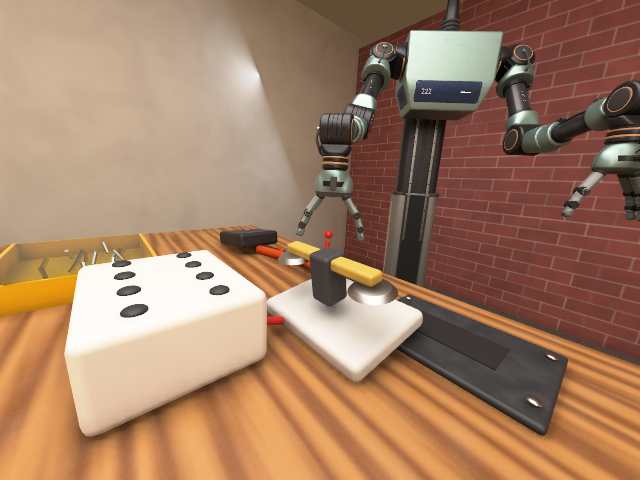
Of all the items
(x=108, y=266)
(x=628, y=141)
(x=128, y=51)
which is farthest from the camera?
(x=128, y=51)

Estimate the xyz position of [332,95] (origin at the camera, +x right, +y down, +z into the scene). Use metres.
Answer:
(0.139, -1.607, 2.799)

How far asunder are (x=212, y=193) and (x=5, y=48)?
1.283 m

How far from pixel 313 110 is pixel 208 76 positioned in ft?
3.514

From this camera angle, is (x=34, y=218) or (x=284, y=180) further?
(x=284, y=180)

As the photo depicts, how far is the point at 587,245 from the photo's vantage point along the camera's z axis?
5.597 feet

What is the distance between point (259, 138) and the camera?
2356mm

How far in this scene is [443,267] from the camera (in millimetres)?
2461

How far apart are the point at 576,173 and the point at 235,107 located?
2.599 metres

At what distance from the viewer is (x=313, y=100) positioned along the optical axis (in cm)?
265.3

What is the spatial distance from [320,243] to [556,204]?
2.178 meters

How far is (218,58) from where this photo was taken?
2002mm

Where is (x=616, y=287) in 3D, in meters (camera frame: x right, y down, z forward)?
(1.919, 0.308, 1.629)

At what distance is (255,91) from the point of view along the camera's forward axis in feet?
7.359

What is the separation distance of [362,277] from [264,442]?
22.9 cm

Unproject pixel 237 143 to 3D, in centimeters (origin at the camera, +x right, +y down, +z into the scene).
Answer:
(-73.3, -85.7, 223.4)

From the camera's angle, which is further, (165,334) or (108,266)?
(108,266)

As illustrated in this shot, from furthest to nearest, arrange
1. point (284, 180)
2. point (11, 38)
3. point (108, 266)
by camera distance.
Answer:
1. point (284, 180)
2. point (11, 38)
3. point (108, 266)

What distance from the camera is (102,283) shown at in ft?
1.215

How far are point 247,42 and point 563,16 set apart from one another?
7.468ft

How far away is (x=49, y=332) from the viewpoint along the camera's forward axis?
44.2 cm

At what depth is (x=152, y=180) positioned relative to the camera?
1885mm
